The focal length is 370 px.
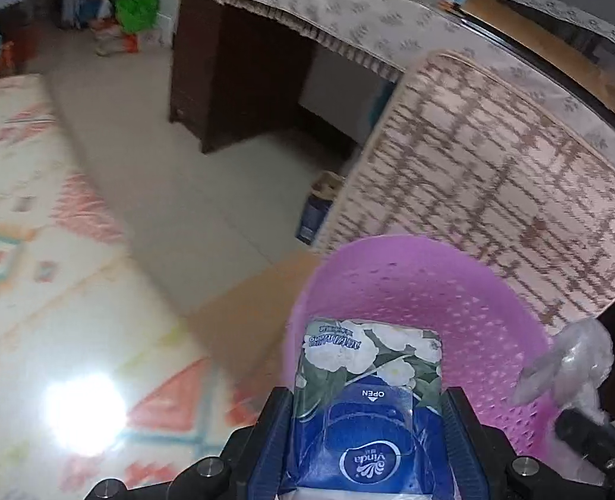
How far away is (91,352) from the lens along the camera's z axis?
0.187 m

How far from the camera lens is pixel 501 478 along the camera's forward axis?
0.060 m

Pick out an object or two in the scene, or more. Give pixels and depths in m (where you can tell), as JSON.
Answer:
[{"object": "blue tissue pack", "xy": [367, 423], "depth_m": 0.097}, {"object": "pink basket", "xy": [419, 292], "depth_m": 0.321}, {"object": "knotted clear plastic bag", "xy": [573, 360]}, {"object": "patterned tablecloth", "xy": [15, 286]}]

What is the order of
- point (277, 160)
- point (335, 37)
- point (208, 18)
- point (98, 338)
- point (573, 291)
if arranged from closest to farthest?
point (98, 338)
point (573, 291)
point (335, 37)
point (208, 18)
point (277, 160)

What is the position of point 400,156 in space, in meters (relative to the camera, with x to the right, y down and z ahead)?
(0.126, -0.134, 0.488)

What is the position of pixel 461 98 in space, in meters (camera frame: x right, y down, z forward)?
(0.188, -0.201, 0.411)

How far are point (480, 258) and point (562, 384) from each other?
1.119 ft

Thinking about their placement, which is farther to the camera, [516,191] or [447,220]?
[447,220]

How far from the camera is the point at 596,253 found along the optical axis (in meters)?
0.348

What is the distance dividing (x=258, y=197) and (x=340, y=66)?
694mm

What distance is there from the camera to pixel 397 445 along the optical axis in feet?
0.301

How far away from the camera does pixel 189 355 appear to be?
0.202 m

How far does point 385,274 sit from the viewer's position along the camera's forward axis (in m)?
0.305

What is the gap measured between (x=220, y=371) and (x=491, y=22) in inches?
32.44

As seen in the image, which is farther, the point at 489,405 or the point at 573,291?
the point at 573,291

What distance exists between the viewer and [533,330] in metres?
0.252

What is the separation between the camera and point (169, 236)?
48.52 inches

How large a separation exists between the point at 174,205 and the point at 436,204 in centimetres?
110.2
